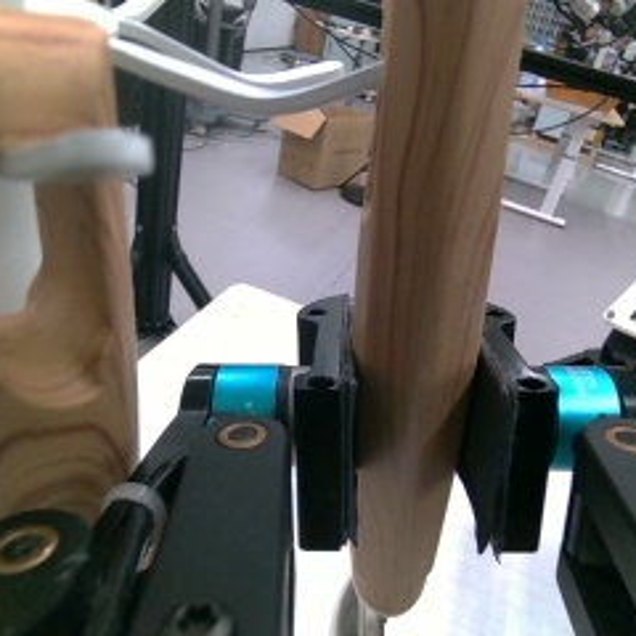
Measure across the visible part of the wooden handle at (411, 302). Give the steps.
True size ≈ 1.8 cm
Edges: (356, 297), (483, 310)
Size in pixels = √((483 - 356)² + (310 - 297)²) = 128 px
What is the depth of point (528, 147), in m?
4.618
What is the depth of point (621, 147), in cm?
506.1
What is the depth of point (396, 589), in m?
0.115
